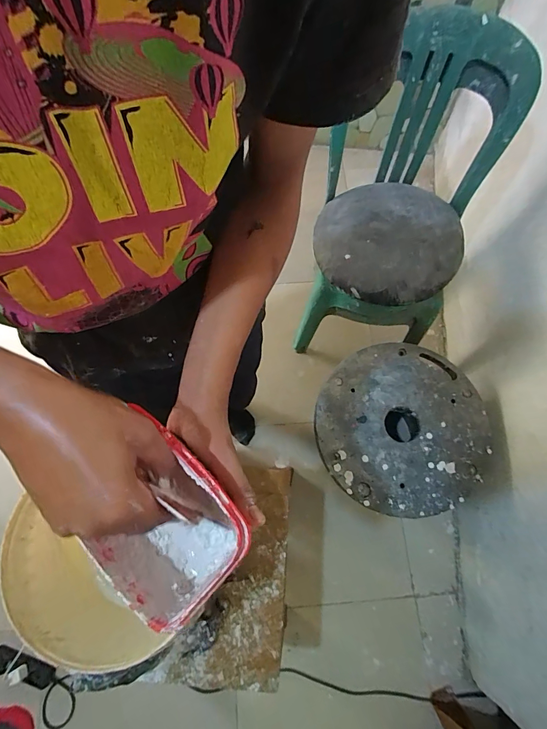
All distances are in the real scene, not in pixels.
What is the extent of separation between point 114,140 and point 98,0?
5.9 cm

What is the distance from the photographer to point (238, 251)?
14.95 inches

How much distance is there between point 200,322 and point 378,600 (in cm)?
126.9

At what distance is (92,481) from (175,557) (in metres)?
0.155

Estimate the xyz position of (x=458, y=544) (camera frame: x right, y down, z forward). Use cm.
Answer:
(64.7, 63.1, 128.1)

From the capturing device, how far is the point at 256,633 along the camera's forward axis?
0.795 m

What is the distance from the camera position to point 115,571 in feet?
0.892

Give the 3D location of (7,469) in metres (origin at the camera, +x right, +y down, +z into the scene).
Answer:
(-0.986, 0.389, 1.352)

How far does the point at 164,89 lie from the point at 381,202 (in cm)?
92.0

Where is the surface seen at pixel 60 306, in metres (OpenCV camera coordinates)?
(-0.166, -0.045, 0.285)

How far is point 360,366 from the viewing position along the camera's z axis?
1086 millimetres

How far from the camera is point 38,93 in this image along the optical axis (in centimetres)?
17.1

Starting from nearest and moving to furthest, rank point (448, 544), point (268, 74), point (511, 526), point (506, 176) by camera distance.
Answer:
point (268, 74)
point (511, 526)
point (506, 176)
point (448, 544)

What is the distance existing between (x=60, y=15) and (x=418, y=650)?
158.4 centimetres

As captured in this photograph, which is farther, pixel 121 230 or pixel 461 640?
pixel 461 640

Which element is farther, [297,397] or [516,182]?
[297,397]

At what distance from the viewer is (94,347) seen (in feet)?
1.418

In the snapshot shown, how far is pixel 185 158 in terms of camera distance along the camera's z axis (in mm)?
226

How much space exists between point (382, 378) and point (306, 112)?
3.005 ft

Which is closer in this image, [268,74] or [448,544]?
[268,74]

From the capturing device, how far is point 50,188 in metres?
0.209

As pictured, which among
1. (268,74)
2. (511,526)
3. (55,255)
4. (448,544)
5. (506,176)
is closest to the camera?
(268,74)

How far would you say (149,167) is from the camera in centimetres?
22.3
